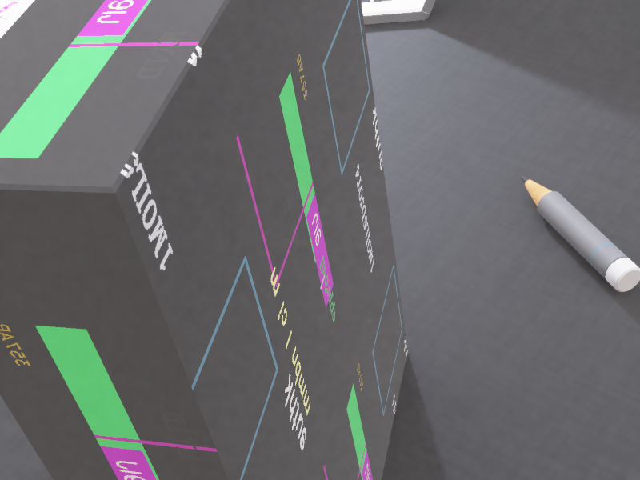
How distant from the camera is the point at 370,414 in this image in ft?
1.319

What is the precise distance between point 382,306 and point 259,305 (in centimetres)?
17.3

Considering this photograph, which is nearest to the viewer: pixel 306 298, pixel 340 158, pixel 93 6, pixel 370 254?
pixel 93 6

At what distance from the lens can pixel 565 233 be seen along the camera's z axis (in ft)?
1.725

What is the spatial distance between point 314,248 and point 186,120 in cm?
11.1

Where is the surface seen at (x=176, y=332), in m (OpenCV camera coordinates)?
(-0.032, 0.020, 0.198)

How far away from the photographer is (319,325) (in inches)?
12.33

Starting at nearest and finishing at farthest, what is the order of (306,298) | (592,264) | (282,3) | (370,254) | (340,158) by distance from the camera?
(282,3)
(306,298)
(340,158)
(370,254)
(592,264)

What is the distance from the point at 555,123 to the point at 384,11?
201mm

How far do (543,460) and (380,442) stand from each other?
3.09 inches

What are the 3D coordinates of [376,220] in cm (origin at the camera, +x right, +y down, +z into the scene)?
(2.5, -0.9, 39.7)

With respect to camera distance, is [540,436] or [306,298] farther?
[540,436]

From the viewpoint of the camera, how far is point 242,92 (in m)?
0.231

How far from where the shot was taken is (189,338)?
0.205 m

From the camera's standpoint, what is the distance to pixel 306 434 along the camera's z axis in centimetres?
30.2

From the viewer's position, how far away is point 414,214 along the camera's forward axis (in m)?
0.574

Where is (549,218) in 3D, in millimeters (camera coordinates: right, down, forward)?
(137, -13, 538)

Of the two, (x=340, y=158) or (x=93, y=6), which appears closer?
(x=93, y=6)

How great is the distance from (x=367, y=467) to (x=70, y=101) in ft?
0.842

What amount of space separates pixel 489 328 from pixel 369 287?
0.431 ft

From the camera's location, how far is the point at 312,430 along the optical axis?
0.310m

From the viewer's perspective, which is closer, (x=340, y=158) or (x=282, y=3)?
(x=282, y=3)

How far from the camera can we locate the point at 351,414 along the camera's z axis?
367 mm
